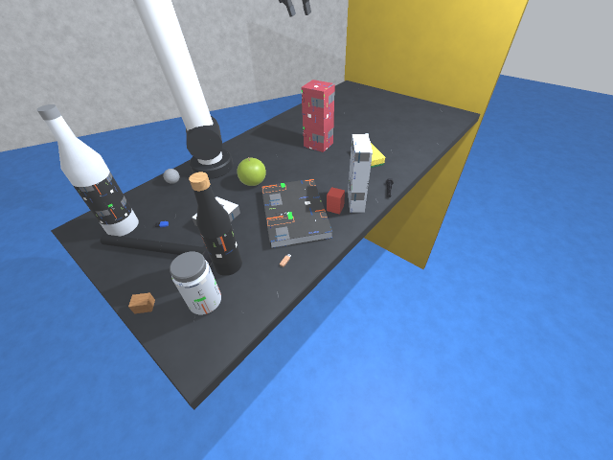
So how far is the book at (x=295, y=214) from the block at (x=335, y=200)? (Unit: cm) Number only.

10.4

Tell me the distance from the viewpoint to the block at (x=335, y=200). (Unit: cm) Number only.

74.5

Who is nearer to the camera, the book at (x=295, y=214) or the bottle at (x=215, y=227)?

bottle

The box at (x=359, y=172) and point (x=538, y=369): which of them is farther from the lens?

point (x=538, y=369)

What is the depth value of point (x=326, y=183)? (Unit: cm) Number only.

86.3

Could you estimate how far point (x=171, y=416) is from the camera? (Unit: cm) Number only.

129.7

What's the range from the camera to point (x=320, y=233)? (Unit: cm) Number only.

69.4

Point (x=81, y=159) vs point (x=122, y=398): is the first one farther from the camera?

No

